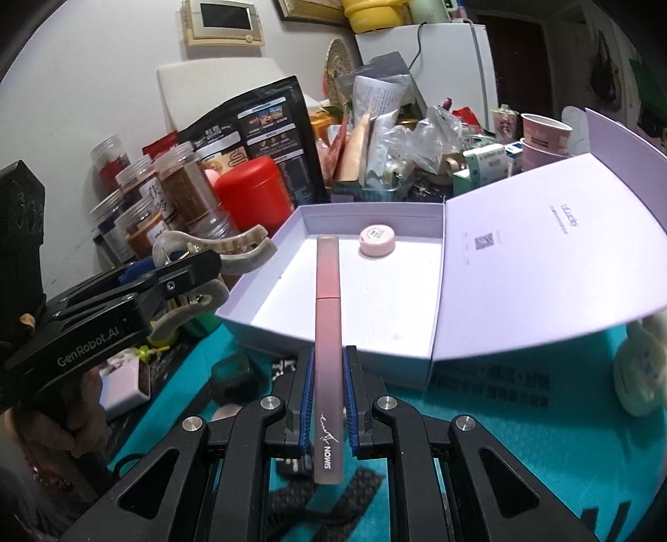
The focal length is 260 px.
**Which way must the box @ x=508, y=287 move to reach the pink compact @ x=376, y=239, left or right?**
left

**Would the pink compact be too wide for fingers opened to 3 centimetres? (Y/N)**
Y

**The box @ x=508, y=287 stays put while the pink compact is moved to it. Is that move closer to the camera or farther from the camera?**
closer

